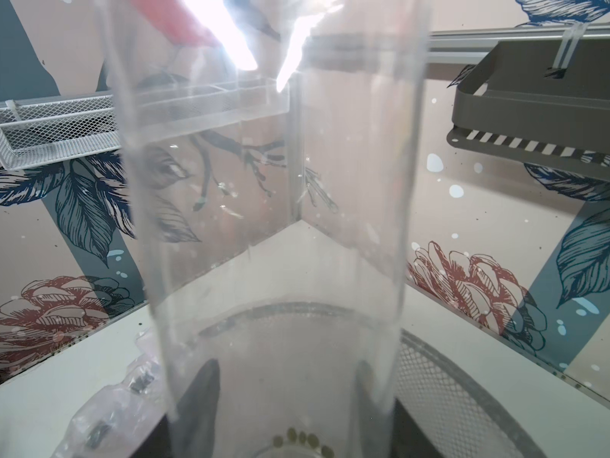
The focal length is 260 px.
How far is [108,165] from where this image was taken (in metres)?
0.437

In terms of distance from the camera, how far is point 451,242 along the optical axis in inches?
20.79

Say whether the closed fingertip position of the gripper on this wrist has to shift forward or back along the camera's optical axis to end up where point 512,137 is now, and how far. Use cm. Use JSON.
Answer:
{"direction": "forward", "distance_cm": 17.7}

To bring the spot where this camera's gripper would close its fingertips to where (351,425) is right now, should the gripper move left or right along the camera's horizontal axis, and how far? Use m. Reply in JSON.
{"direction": "right", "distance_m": 0.021}

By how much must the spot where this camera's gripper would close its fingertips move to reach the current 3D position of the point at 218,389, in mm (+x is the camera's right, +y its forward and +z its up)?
(-27, 4, -9)

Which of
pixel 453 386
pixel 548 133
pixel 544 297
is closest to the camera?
pixel 453 386

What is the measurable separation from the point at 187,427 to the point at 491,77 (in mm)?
467

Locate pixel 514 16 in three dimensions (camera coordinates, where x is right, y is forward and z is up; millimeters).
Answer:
(277, 362, 264)

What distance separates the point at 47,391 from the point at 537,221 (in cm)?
81.5

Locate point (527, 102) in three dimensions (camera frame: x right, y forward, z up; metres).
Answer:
(0.201, 0.249, 0.107)

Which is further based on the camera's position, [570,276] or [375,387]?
[570,276]

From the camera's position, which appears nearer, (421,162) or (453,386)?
(453,386)

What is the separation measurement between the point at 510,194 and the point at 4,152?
70.8 cm

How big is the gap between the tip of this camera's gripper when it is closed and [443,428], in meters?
0.137

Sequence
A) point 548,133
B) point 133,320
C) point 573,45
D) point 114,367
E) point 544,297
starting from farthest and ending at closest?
point 133,320
point 544,297
point 114,367
point 573,45
point 548,133

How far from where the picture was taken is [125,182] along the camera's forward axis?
0.467 meters

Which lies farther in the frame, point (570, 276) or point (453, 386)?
point (570, 276)

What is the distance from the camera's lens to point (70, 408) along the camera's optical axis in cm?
36.7

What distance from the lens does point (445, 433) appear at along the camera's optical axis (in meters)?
0.169

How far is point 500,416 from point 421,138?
450 millimetres

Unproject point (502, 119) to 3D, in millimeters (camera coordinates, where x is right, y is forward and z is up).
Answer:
(194, 270, 101)

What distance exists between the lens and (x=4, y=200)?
0.359 m

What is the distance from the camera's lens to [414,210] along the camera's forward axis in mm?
560

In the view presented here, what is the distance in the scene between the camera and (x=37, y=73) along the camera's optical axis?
0.336 metres

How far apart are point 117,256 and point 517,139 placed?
2.174ft

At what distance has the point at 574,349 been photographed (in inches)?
17.59

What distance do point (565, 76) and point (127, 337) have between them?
29.06 inches
